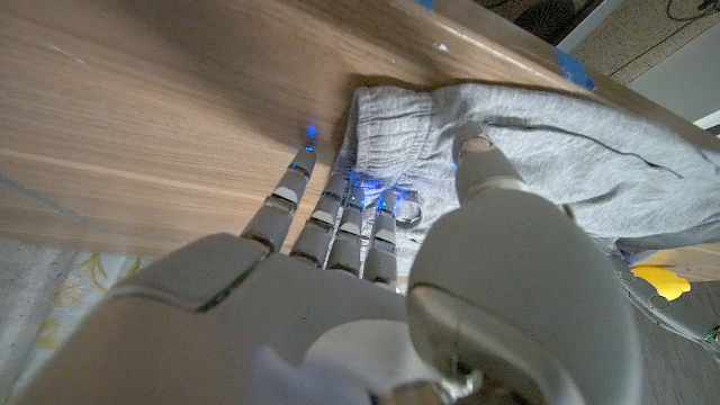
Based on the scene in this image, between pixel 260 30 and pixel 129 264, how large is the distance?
0.78 m

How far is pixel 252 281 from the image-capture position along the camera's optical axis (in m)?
0.06

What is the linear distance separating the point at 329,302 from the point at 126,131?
198mm

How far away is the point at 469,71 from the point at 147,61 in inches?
6.05

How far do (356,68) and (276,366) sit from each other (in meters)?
0.12

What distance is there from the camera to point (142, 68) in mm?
124

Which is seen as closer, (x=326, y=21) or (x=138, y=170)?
(x=326, y=21)

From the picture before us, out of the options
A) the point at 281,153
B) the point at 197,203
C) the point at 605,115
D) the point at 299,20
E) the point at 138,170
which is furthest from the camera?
the point at 197,203

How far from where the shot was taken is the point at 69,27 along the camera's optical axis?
10.7 centimetres

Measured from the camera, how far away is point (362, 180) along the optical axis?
0.14m

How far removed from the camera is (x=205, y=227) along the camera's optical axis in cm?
37.2

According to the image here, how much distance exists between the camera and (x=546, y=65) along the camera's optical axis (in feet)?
0.40

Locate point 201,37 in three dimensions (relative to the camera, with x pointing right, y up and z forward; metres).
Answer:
(-0.071, 0.070, 0.109)

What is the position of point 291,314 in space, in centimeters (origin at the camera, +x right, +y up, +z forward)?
(-1.7, -2.2, 5.9)

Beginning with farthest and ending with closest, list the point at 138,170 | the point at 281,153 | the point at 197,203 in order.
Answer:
the point at 197,203 → the point at 138,170 → the point at 281,153

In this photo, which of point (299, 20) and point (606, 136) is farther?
point (606, 136)

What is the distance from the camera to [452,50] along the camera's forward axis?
0.11m

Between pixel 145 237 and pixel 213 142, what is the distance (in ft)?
1.29

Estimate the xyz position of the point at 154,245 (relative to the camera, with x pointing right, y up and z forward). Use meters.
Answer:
(-0.417, -0.064, 0.498)

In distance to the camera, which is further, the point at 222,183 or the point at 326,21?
the point at 222,183

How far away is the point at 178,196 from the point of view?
0.881 ft

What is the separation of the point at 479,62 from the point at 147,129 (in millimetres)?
204

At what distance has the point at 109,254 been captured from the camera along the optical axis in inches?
23.72
